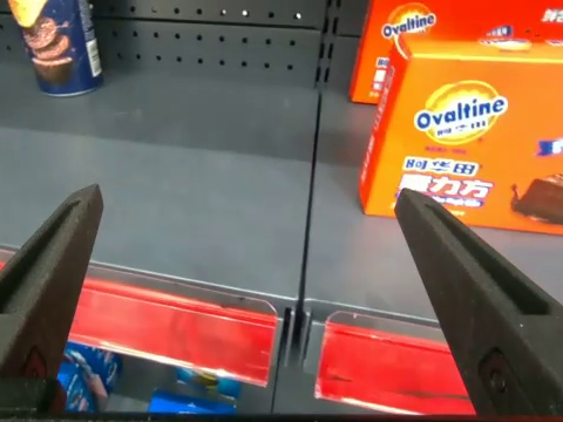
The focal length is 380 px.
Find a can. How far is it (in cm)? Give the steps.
Location: (55, 24)
Opposite edges: (27, 51), (95, 36)
Apparent size = sqrt((95 - 27)^2 + (51 - 36)^2) = 70 px
Actual size ≈ 6.7 cm
Distance = focal length * actual size / apparent size = 380 * 6.7 / 70 = 36.4 cm
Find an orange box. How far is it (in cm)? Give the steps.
Location: (486, 140)
Opposite edges: (479, 224), (484, 40)
Apparent size = sqrt((484 - 479)^2 + (224 - 40)^2) = 184 px
Actual size ≈ 10.5 cm
Distance = focal length * actual size / apparent size = 380 * 10.5 / 184 = 21.7 cm
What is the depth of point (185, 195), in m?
0.27
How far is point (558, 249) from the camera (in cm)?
21.8
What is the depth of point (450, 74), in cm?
18.4
